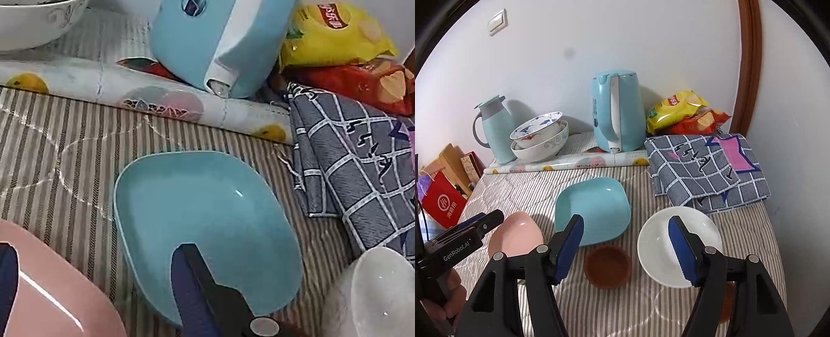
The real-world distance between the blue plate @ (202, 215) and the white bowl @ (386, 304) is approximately 193 mm.
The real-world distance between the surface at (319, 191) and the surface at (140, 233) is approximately 186 mm.
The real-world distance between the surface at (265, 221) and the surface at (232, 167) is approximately 53 mm.
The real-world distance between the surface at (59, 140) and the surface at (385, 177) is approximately 351 mm.
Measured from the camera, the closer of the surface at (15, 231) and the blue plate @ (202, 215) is the surface at (15, 231).
